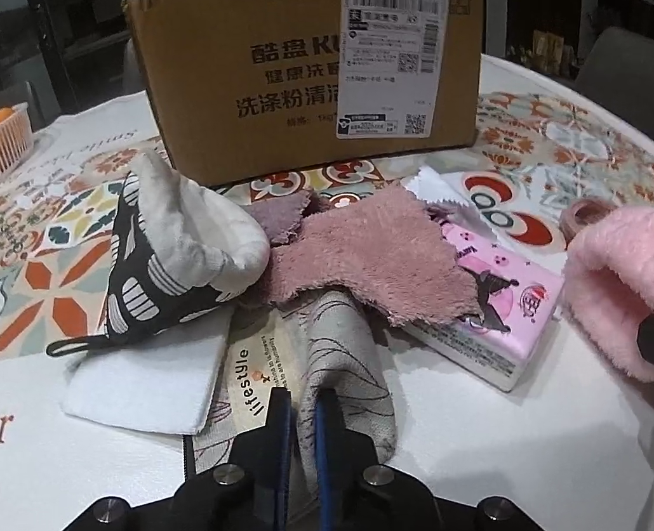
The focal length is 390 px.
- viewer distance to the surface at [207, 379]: 13.6cm
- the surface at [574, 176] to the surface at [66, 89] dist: 174.1cm
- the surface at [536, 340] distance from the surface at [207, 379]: 12.2cm
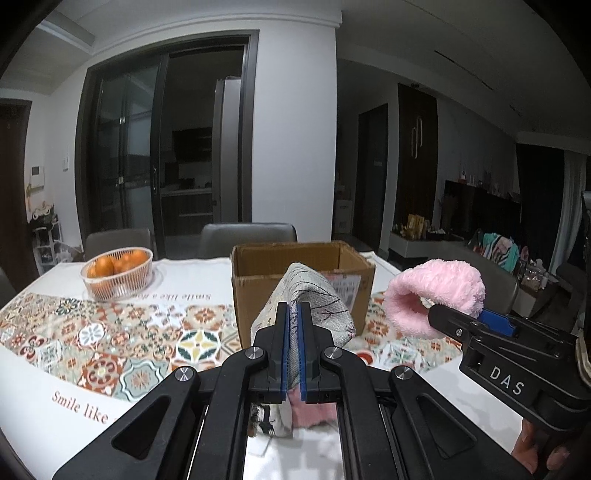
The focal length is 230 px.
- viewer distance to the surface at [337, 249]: 48.9cm
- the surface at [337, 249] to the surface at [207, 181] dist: 343.0cm
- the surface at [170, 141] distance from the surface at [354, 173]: 311.7cm
